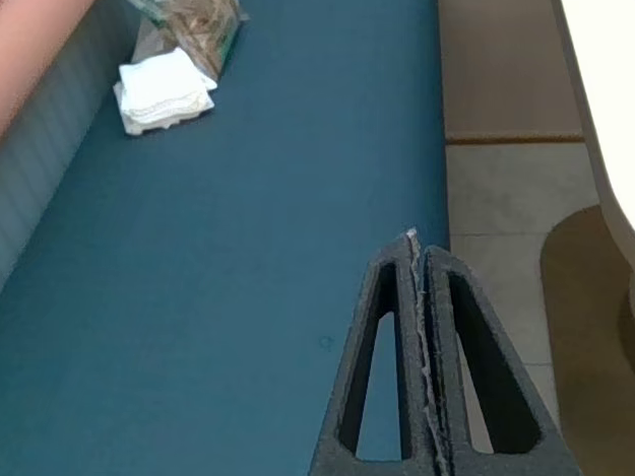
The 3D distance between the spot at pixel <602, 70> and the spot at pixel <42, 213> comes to 28 inches.
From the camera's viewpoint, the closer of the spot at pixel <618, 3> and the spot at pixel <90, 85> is the spot at pixel <618, 3>.
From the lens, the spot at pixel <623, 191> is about 14 inches away.
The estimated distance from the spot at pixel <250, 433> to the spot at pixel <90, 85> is 25 inches.
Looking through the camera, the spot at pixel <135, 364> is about 27 inches away.
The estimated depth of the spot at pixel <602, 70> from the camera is 17 inches.
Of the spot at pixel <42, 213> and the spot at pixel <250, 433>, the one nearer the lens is the spot at pixel <250, 433>.
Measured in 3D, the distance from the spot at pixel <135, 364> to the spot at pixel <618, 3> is 21 inches.
